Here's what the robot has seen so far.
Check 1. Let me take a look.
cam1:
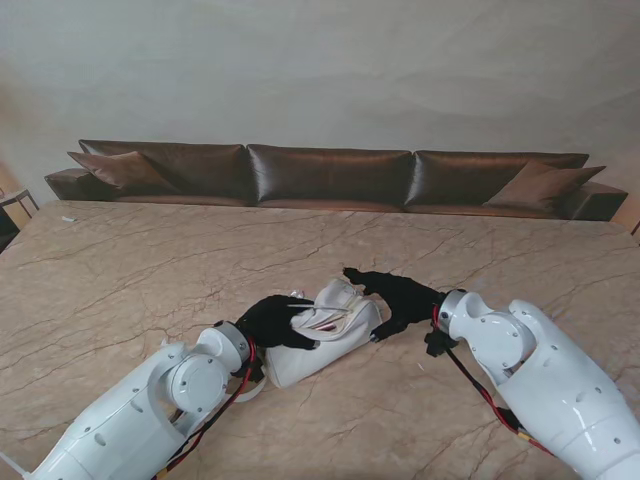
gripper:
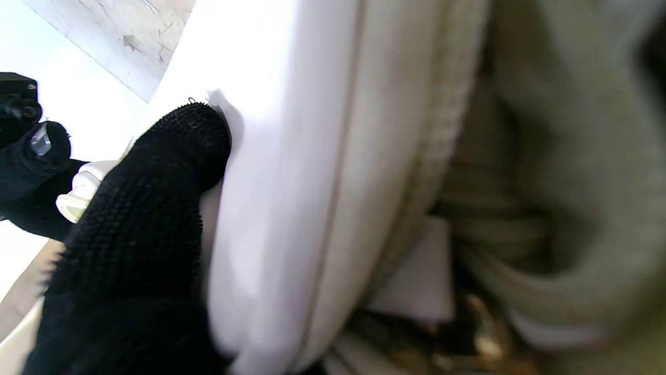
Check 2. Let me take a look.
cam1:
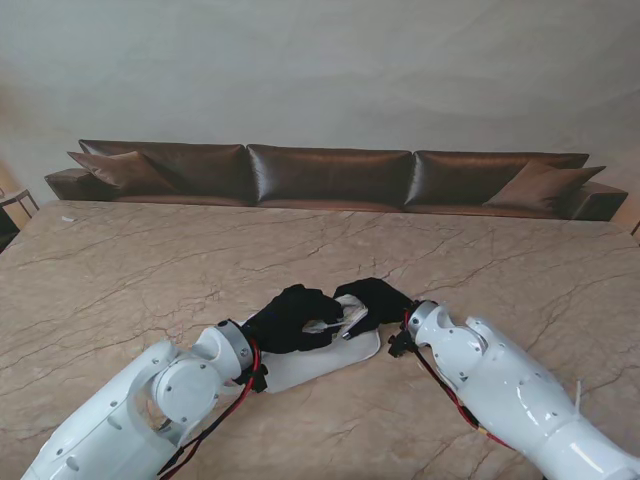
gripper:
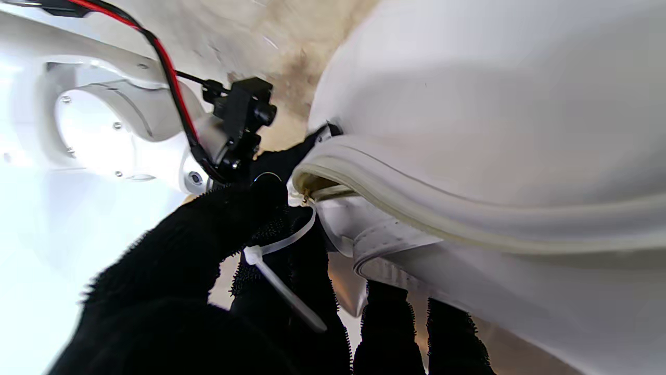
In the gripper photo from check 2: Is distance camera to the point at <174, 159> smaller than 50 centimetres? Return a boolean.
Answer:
True
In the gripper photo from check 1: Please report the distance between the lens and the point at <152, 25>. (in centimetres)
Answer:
26.6 centimetres
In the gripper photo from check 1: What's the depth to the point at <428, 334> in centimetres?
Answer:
5.6 centimetres
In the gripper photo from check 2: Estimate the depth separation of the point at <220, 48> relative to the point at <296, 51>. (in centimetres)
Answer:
8.5 centimetres
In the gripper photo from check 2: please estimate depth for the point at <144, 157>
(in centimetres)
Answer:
23.2 centimetres
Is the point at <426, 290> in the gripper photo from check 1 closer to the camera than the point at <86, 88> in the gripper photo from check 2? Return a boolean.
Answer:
True
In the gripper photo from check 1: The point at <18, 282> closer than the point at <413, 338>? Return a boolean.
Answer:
False
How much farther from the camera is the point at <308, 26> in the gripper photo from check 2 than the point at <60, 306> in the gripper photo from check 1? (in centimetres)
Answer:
18.7 centimetres
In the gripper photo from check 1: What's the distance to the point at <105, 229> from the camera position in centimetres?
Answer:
5.8 centimetres
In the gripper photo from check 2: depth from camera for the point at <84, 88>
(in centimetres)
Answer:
21.0 centimetres
